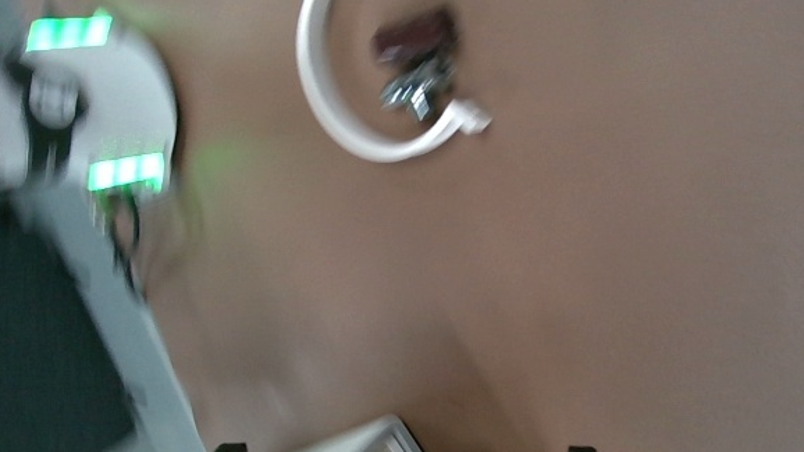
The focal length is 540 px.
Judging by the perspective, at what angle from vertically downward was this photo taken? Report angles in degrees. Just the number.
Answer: 40
